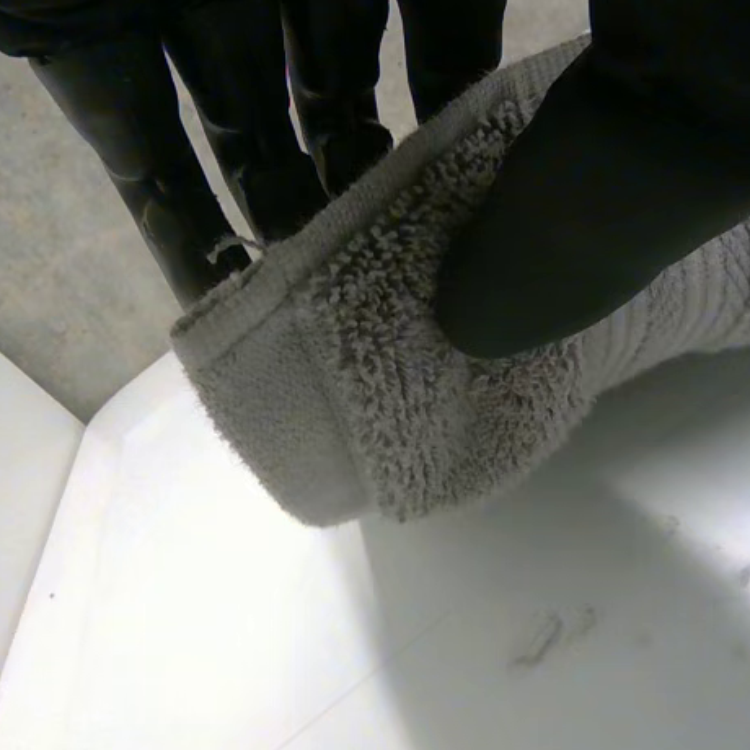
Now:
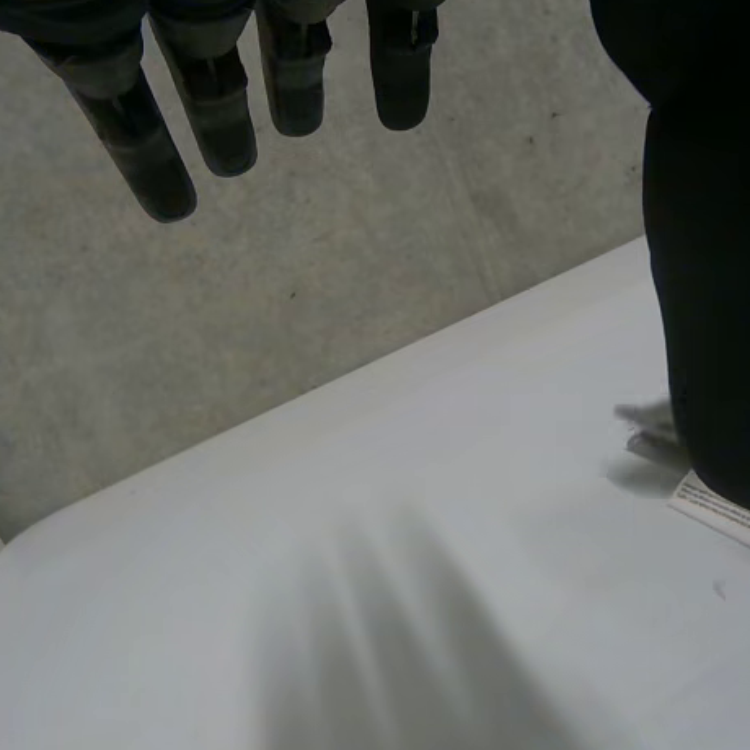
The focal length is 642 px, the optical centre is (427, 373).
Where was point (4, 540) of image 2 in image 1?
[84, 422]
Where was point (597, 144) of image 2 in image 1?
out of view
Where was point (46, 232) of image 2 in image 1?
[25, 109]
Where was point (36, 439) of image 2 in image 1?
[82, 324]
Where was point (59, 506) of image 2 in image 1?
[123, 382]
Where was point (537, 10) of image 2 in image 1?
out of view
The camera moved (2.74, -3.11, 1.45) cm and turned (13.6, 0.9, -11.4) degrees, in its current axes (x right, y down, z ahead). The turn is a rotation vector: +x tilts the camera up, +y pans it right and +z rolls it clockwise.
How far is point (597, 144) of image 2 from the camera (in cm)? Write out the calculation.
In image 1: out of view, so can't triangulate
Depth: about 73.1 cm
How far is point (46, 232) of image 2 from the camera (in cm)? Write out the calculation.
In image 1: (25, 109)
Lens distortion: small
Corrected for the turn = (25, 109) rotated by (-13.6, -0.9, 11.4) degrees = (84, 204)
Parallax in x = 84 - 46 = 38 px
Pixels from centre = 84 - 427 = -343 px
Depth = (focal length * move right - pixels from centre * move ahead) / parallax = (642 * 2.74 - (-343) * 1.45) / 38 = (1759.08 - (-497.35)) / 38 = 2256.43 / 38 = 59.4 cm
